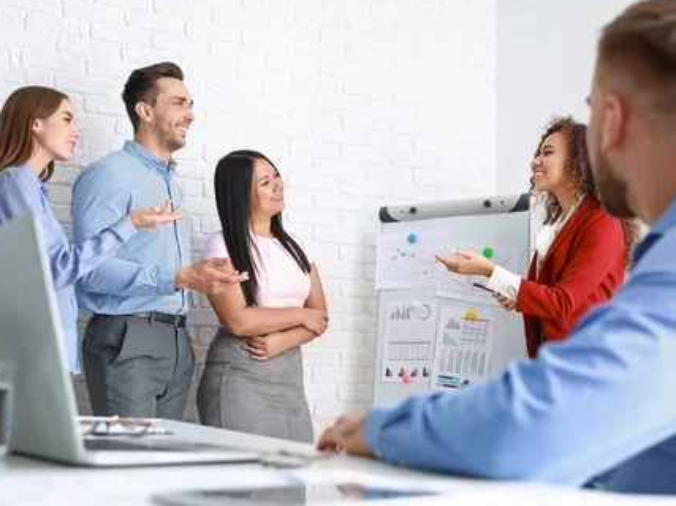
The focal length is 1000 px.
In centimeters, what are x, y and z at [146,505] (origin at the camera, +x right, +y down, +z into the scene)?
(-17, 22, 87)

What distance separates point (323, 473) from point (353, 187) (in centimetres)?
368

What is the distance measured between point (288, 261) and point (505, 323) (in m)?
0.92

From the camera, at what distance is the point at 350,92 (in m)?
4.86

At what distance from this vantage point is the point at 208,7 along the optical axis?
4563mm

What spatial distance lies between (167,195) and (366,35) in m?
1.51

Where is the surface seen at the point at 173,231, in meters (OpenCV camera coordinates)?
(-0.65, -0.08, 3.98)

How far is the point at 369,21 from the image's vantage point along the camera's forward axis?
495cm

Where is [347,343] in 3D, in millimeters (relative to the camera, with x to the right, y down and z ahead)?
(46, 434, 4765)

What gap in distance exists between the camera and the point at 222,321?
12.8 feet

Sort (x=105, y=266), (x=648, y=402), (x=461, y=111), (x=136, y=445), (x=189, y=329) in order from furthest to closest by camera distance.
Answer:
(x=461, y=111)
(x=189, y=329)
(x=105, y=266)
(x=136, y=445)
(x=648, y=402)

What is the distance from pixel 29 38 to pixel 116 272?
1183mm

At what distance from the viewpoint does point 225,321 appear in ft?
12.7

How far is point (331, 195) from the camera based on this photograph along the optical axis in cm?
475

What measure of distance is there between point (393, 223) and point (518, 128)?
95 cm

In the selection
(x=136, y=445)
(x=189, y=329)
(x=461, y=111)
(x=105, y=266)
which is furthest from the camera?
(x=461, y=111)

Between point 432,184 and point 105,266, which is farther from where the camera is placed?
point 432,184

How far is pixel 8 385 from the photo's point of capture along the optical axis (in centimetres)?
124

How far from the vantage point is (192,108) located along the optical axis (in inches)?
175

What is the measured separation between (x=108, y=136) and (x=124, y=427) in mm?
2706

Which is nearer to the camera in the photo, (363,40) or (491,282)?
(491,282)

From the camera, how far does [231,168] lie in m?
4.13

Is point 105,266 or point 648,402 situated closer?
point 648,402
